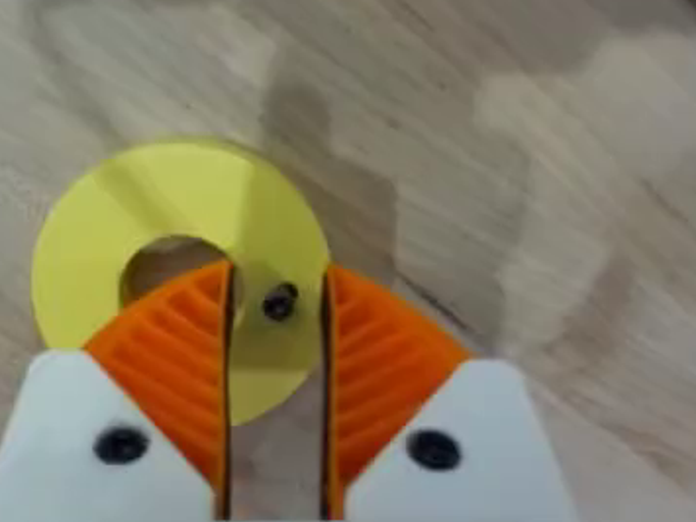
> Is the distance from the camera to point <663, 295> smaller than the distance from the camera to point <202, 124>?
no
> For this image, determine the depth of point <348, 207>. Answer in centimetres.
21.6 centimeters
> I'm trying to tell which is farther from the camera, point <420, 20> or point <532, 332>.
point <532, 332>
